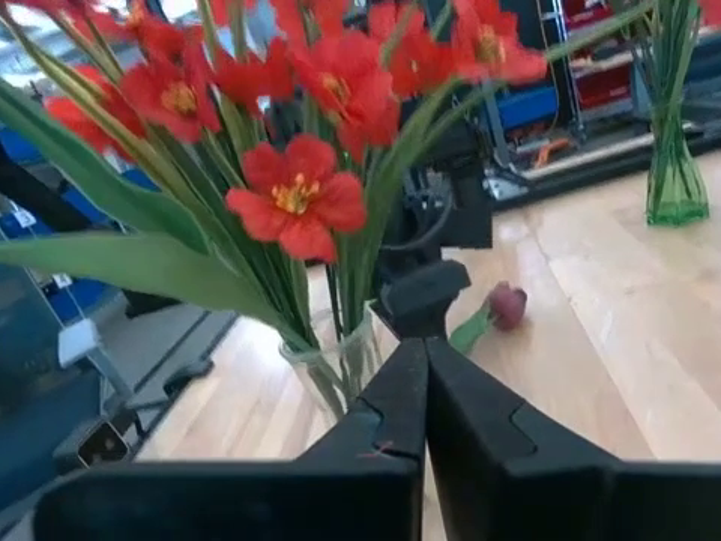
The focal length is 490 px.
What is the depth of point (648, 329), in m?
0.374
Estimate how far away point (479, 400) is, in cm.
7.5
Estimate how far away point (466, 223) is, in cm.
39.0
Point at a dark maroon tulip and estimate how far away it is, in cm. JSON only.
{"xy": [506, 299], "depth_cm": 43.4}
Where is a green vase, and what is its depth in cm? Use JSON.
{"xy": [676, 203], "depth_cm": 50.6}
